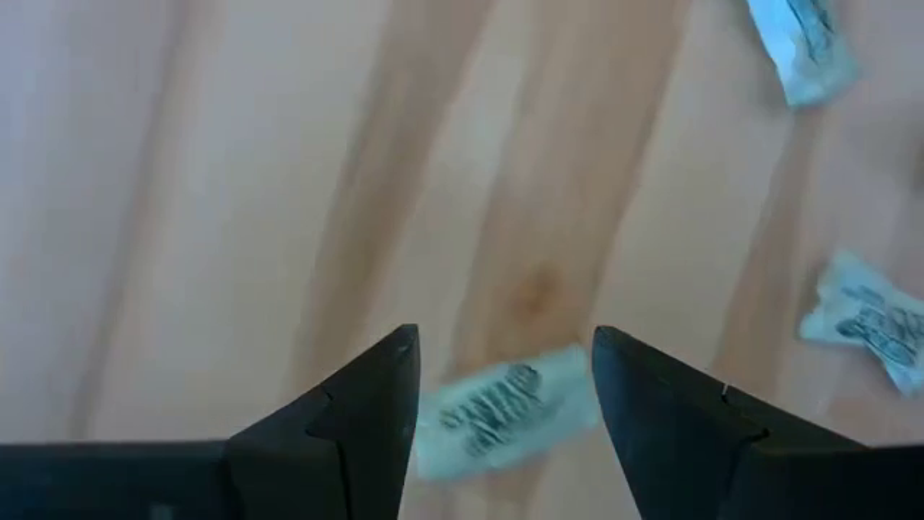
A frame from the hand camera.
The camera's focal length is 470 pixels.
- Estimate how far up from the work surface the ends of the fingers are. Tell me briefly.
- The drop is 3.6 centimetres.
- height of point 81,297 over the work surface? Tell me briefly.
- It's 0.0 centimetres up.
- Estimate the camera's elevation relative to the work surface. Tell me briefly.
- It's 14.1 centimetres up.
